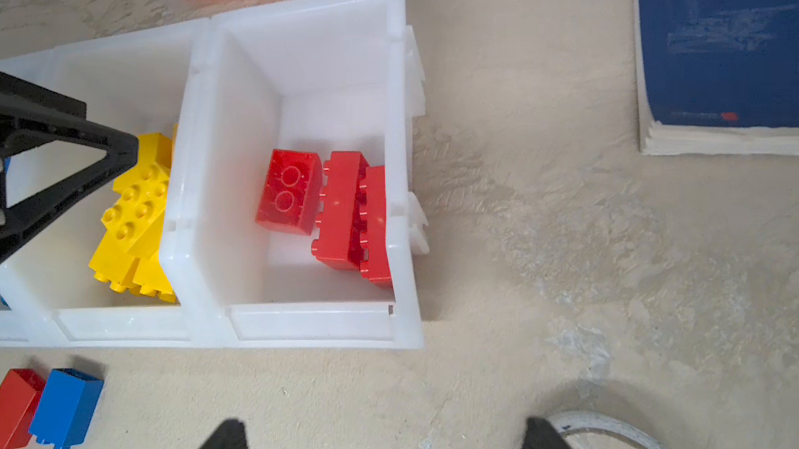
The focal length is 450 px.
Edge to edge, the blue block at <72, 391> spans 36 mm.
